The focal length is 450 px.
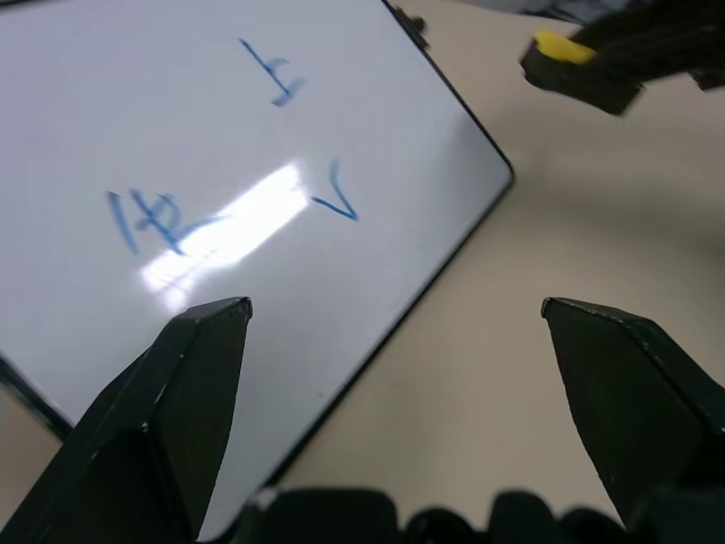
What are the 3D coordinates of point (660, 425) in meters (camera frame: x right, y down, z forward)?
(0.045, 0.022, 0.066)

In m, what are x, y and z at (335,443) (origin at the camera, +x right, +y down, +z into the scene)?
(-0.011, 0.067, 0.177)

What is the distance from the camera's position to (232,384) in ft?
0.298

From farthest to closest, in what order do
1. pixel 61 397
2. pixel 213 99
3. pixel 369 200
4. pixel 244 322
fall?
pixel 369 200, pixel 213 99, pixel 61 397, pixel 244 322

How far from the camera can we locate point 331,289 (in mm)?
199

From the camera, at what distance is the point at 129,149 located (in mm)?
170

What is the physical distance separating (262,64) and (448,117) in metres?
0.123

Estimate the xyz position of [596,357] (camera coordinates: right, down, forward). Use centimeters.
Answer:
(4.4, 1.5, 8.3)

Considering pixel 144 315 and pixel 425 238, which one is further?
pixel 425 238

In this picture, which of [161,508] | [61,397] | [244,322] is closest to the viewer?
[161,508]

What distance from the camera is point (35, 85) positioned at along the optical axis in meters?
0.159

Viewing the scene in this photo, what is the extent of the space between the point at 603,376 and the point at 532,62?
21.6cm

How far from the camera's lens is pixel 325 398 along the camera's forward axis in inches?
7.16

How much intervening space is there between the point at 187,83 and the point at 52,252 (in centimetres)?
9.2

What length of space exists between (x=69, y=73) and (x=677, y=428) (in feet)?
0.694

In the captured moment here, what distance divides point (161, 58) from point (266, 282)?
0.350 feet

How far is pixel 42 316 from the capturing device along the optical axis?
14.0 cm

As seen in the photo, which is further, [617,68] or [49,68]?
[617,68]

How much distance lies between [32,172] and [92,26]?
70 mm

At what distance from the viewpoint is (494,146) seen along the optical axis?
300mm

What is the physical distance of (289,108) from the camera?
8.54 inches

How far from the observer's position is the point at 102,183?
0.161 m
